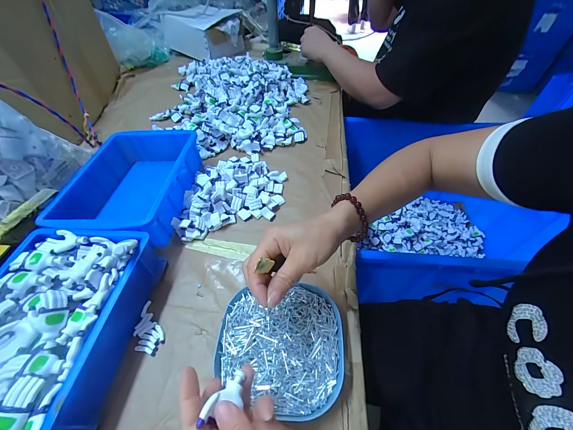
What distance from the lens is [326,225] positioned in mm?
256

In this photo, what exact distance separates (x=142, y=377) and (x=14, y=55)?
72.2 cm

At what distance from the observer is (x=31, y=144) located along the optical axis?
412 mm

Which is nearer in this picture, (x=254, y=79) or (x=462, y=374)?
(x=462, y=374)

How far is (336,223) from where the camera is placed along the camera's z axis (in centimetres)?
25.8

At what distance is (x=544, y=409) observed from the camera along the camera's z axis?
18.3 centimetres

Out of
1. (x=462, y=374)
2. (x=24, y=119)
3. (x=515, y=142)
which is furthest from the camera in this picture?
(x=24, y=119)

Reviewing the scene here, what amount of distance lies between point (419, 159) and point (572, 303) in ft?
0.673

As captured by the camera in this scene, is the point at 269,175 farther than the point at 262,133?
No

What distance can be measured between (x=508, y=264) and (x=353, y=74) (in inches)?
23.12

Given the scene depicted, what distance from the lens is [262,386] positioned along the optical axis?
26.9 centimetres

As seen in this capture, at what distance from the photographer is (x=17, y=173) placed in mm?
399

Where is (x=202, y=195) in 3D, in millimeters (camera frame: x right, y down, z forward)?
(-153, -36, 452)

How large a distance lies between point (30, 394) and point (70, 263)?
16.3cm

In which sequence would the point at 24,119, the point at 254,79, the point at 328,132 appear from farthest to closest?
the point at 254,79
the point at 328,132
the point at 24,119

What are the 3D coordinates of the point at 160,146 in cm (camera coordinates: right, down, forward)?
(-28.0, -15.2, 55.1)

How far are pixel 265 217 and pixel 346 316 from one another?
0.701 ft

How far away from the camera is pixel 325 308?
31.9cm

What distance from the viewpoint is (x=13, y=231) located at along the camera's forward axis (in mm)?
367

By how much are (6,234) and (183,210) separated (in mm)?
240

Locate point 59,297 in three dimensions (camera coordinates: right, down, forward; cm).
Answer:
(-26.1, 9.4, 28.5)

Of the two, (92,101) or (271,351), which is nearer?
(271,351)

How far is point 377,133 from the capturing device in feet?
2.578
